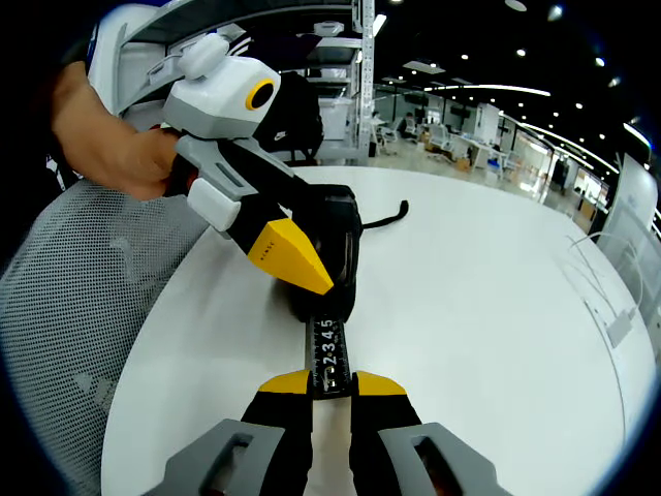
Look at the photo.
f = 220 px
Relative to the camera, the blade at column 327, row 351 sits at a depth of 5.0 inches.
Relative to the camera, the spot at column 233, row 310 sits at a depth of 6.6 inches.
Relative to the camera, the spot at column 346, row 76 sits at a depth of 58.3 inches.
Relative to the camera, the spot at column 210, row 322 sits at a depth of 6.1 inches.
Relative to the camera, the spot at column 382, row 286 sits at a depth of 7.6 inches.
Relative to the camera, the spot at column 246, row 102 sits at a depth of 4.4 inches.
